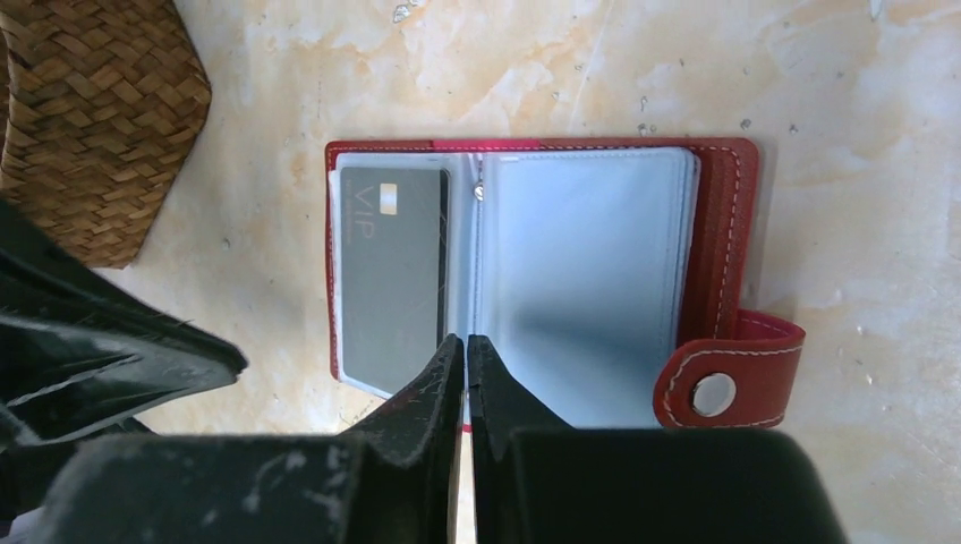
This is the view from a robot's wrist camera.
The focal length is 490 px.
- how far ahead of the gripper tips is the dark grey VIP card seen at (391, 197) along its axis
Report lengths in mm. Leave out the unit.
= 53
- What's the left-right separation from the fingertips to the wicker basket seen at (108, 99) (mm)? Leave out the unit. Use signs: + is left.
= +172
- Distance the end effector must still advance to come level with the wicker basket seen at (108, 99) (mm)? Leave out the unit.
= 132
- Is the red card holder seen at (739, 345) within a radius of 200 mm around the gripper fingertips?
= Yes.
